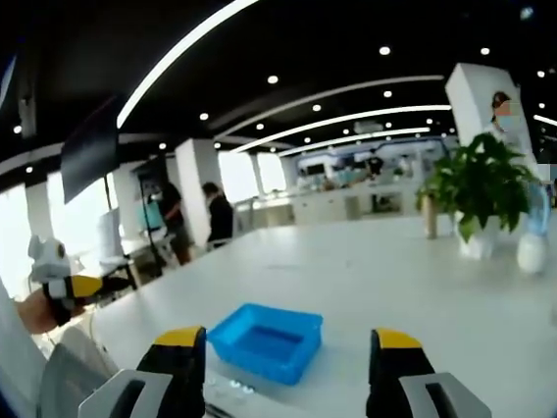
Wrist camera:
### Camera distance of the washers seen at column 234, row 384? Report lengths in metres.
Around 0.225 m.

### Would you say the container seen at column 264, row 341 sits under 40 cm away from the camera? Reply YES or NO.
YES

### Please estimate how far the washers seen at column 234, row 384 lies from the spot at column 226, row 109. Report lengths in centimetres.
~368.3 cm

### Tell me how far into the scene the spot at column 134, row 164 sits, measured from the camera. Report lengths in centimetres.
It's about 322.8 cm away.

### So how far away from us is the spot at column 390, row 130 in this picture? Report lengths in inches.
170.2 in or so.

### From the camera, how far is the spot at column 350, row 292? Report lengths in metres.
I'd say 0.427 m.

